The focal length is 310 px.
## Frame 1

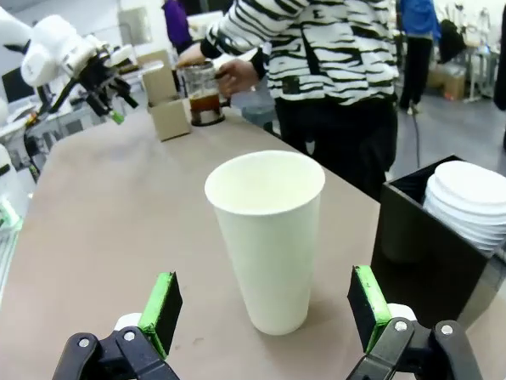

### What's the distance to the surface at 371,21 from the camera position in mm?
525 mm

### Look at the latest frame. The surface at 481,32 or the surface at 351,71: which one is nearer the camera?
the surface at 351,71

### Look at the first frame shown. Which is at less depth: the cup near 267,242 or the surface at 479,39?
the cup near 267,242

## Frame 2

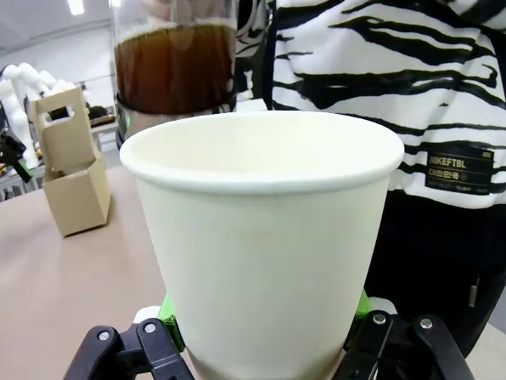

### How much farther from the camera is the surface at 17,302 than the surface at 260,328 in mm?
200 mm

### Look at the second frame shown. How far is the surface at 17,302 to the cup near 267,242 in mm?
376 mm

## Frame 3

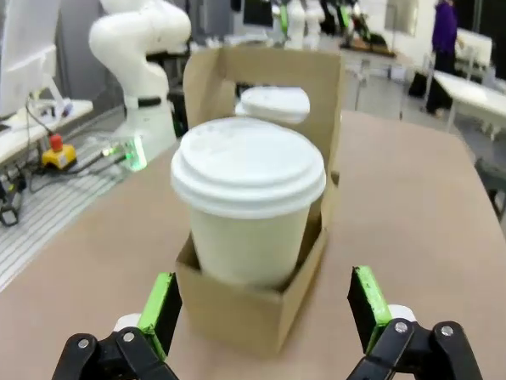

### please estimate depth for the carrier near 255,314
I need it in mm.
207 mm

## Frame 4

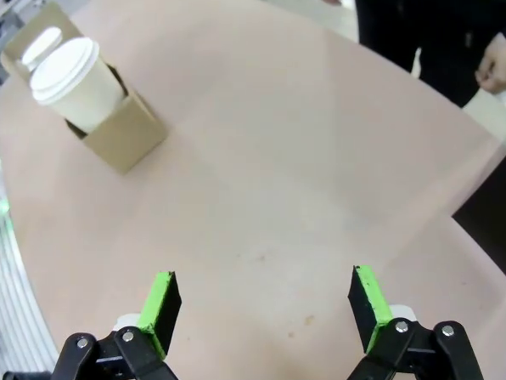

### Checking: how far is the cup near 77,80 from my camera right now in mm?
268 mm

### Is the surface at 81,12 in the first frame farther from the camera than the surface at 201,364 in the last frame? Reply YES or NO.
YES

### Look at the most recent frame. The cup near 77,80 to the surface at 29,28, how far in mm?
156 mm

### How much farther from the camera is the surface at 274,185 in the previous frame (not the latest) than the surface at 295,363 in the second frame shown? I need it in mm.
69 mm

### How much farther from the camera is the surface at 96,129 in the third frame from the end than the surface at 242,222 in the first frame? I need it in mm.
1568 mm

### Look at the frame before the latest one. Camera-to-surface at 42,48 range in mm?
826 mm

